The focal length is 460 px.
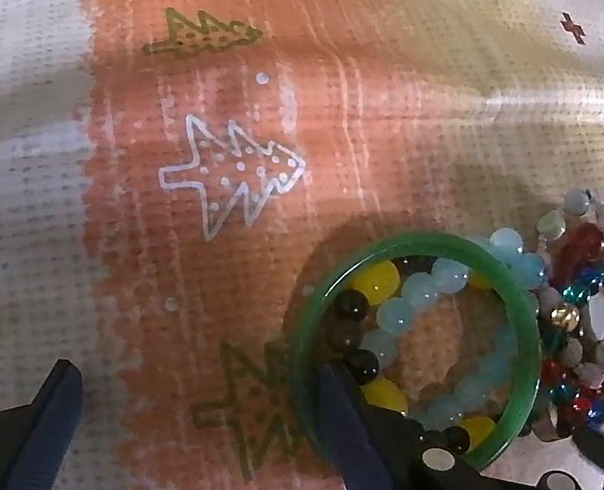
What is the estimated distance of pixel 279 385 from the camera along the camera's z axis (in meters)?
0.123

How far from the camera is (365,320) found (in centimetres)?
12.8

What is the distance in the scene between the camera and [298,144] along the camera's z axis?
138 millimetres

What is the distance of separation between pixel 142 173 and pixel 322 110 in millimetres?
60

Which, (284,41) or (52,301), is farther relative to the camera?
(284,41)

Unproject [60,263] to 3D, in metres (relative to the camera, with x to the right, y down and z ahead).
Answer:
(-0.066, 0.005, 0.112)

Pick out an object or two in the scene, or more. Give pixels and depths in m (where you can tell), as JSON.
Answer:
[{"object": "smooth green glass bangle", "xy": [523, 309]}, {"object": "striped woven cloth", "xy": [57, 184], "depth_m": 0.112}]

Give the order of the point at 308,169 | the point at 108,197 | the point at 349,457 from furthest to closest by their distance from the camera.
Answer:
the point at 308,169 → the point at 108,197 → the point at 349,457

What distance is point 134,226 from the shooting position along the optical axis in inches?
4.72

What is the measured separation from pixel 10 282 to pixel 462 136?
156 mm

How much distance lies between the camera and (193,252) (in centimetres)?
12.5

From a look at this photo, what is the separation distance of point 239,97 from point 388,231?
0.062 meters

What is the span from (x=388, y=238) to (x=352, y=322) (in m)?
0.027

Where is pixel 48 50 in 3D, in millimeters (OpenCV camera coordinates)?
(-89, -73, 136)

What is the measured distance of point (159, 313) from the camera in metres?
0.119

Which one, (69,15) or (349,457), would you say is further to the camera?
(69,15)

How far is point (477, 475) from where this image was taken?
0.076 m

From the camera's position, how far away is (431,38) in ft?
0.535
